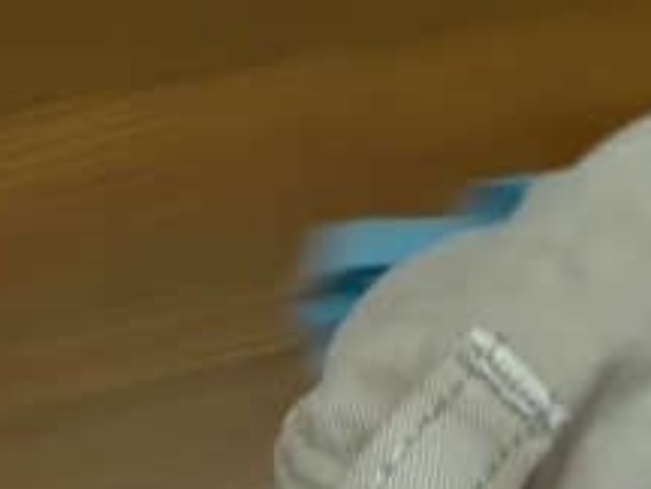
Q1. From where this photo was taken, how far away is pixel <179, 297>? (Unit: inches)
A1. 16.4 inches

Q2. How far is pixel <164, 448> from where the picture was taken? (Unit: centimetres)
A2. 37.6 centimetres

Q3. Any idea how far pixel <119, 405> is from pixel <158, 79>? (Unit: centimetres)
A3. 17.5 centimetres

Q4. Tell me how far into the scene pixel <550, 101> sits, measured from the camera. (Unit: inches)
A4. 18.8 inches

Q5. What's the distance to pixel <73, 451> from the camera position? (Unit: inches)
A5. 14.8 inches

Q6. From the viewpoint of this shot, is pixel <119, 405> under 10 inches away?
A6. No

